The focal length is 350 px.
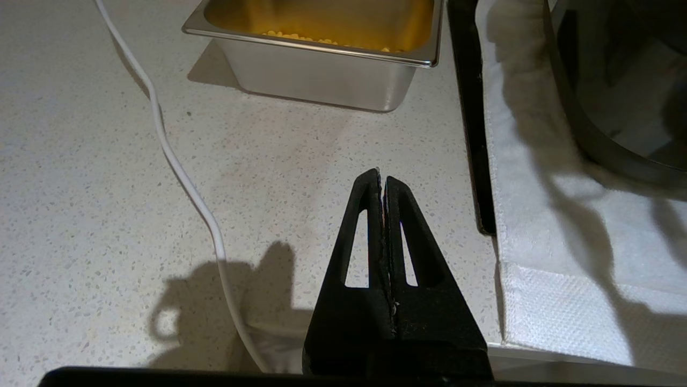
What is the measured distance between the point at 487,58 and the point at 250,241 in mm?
392

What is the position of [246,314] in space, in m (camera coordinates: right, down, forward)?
(-0.078, 0.092, 0.278)

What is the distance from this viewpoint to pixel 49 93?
399 millimetres

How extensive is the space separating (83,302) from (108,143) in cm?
17.0

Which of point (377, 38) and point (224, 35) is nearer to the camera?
point (224, 35)

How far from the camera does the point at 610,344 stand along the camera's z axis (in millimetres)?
277

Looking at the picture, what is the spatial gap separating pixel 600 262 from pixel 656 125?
0.126 meters

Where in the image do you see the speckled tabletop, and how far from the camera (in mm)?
(108, 188), 334 mm

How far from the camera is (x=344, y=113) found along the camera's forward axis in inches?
16.19

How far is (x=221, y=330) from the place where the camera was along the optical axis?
27.0 centimetres

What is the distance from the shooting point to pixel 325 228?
32.5 cm

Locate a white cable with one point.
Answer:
[177,166]

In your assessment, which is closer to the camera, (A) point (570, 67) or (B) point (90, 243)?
(B) point (90, 243)

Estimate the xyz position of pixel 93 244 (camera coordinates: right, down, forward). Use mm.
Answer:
(-221, 40, 303)

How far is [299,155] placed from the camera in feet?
1.216

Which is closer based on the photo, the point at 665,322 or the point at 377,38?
the point at 665,322

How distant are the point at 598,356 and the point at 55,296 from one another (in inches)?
17.22

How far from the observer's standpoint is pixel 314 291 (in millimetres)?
291

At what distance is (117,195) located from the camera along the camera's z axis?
0.330 meters
